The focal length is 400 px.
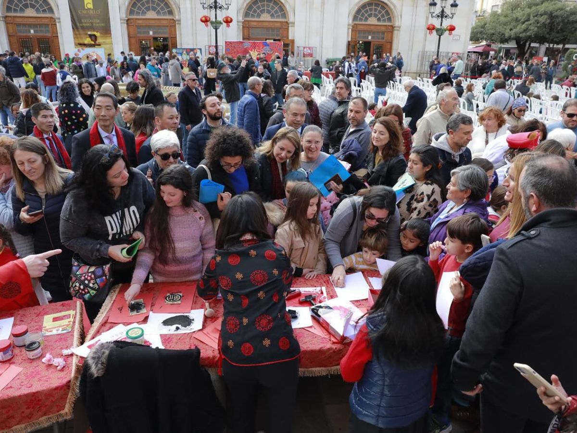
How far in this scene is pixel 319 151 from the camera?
3.72m

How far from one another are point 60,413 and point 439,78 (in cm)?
1227

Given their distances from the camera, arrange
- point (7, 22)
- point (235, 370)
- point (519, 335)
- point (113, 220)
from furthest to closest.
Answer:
1. point (7, 22)
2. point (113, 220)
3. point (235, 370)
4. point (519, 335)

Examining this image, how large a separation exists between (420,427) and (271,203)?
75.9 inches

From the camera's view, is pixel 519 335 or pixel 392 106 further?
pixel 392 106

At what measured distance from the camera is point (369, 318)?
6.17 ft

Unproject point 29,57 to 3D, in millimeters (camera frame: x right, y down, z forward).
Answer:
(-11041, -6784, 16953)

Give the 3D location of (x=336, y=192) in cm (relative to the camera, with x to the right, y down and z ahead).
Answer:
(45, -23, 370)

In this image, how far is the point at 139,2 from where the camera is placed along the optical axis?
24.5 meters

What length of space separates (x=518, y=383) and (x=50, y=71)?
15.2 meters

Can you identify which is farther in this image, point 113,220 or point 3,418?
point 113,220

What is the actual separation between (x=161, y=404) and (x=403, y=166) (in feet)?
9.41

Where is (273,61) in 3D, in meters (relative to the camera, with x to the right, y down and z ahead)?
(-0.70, -7.42, 19.05)

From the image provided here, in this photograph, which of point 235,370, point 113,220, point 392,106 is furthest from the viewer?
point 392,106

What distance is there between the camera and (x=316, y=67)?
15273mm

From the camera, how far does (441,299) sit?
229cm

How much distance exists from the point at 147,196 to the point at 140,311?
2.79 ft

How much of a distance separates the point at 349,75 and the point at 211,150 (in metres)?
18.3

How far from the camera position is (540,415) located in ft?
5.67

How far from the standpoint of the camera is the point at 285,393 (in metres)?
2.11

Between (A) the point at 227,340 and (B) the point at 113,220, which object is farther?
(B) the point at 113,220

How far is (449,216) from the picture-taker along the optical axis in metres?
2.84

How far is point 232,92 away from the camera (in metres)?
9.41
